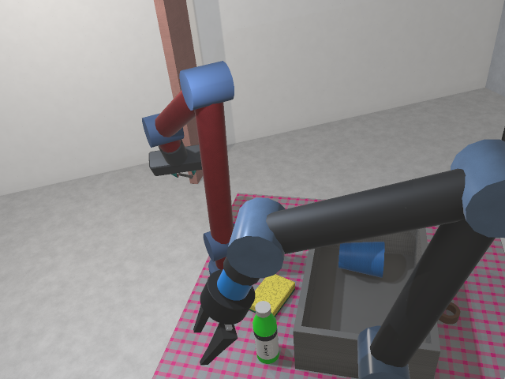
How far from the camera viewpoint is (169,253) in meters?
2.337

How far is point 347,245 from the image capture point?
3.543 feet

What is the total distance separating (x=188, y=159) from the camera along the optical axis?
116.7 cm

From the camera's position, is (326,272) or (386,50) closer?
(326,272)

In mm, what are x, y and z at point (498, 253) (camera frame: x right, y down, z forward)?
(619, 160, 1124)

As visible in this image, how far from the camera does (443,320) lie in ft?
3.164

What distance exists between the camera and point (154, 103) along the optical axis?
9.569ft

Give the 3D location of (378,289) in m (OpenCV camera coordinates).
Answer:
(0.298, 0.236, 1.057)

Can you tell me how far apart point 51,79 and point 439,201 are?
2.656m

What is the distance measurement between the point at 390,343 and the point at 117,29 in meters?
2.489

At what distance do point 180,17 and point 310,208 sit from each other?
83.65 inches

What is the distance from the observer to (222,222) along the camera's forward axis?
3.293 feet

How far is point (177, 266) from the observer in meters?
2.249

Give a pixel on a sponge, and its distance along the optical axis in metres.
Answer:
(274, 293), 1.045 metres

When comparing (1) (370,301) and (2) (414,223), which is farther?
(1) (370,301)

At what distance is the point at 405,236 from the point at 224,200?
474 mm

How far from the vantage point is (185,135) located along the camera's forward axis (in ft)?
8.705

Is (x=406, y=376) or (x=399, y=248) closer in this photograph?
(x=406, y=376)
